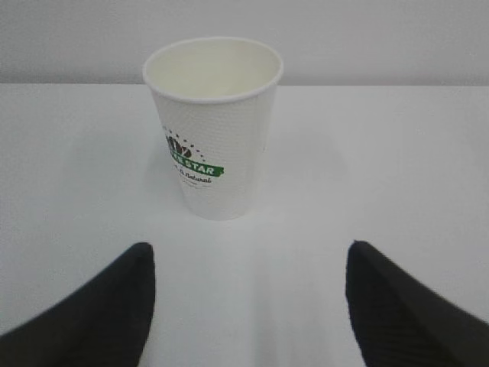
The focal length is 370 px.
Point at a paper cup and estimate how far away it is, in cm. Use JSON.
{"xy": [213, 127], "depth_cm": 22.0}
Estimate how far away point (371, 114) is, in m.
0.41
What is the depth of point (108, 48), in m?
0.44
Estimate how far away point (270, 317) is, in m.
0.23
